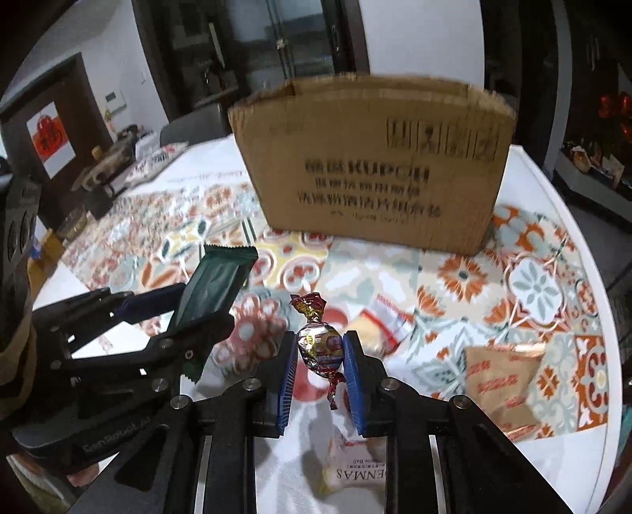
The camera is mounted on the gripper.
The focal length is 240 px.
**Question:** What's the straight distance from the surface at column 503, row 147 over to the surface at column 221, row 281? Use m.
**Answer:** 0.211 m.

**Question:** Which lies at the greater depth: the surface at column 132, row 131 or the surface at column 322, row 118?
**Answer:** The surface at column 132, row 131.

**Question:** In this image, which is closer: the surface at column 221, row 281 or the surface at column 313, row 246?
**Answer:** The surface at column 221, row 281.

**Question:** Give me the range from the camera to the surface at column 503, row 147. Use m.
**Answer:** 0.116 m.

**Question:** distance from camera to the surface at column 241, row 112? Use m.
**Answer:** 0.164 m.

**Question:** Say the depth of the surface at column 213, row 165. Use m.
**Answer:** 0.493 m.

